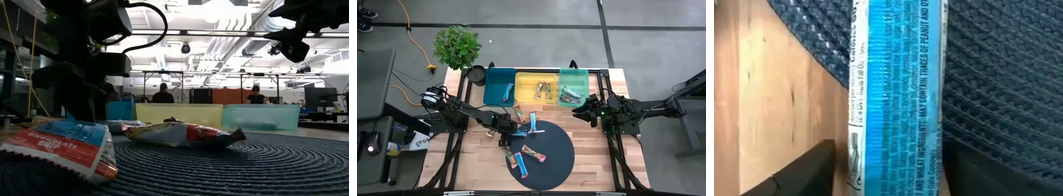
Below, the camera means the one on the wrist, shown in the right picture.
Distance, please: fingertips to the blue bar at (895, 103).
Right now, the blue bar at (895, 103) is 1.2 inches from the gripper tips.

